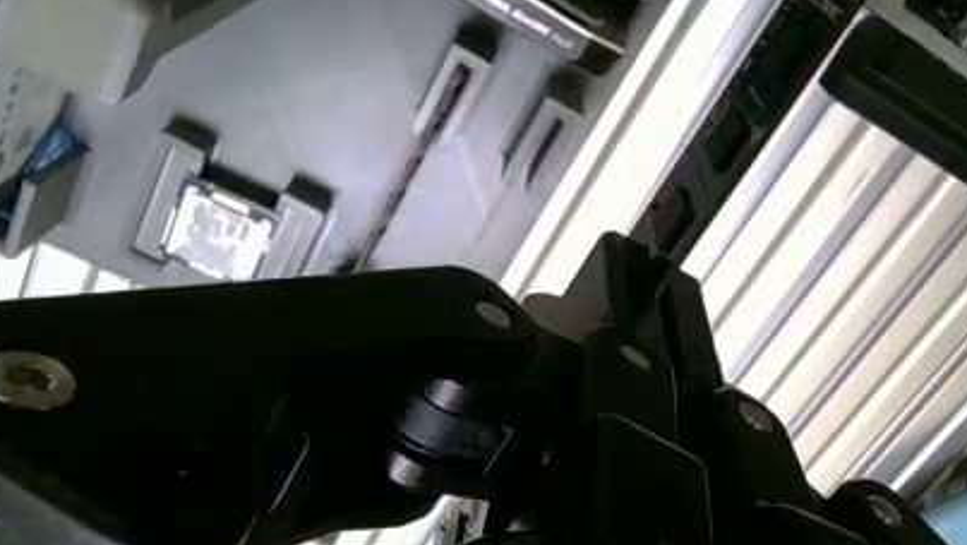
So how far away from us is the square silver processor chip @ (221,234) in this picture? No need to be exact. 14 inches or so.
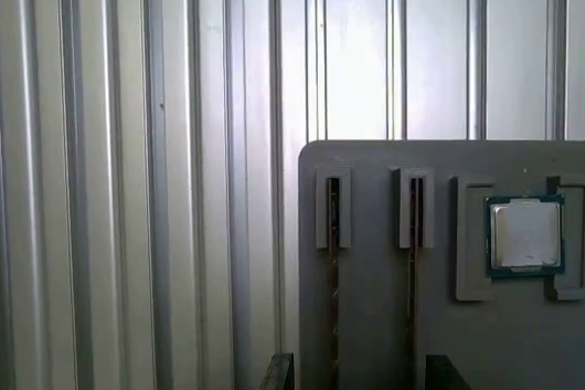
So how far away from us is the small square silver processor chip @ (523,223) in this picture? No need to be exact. 8 inches or so.
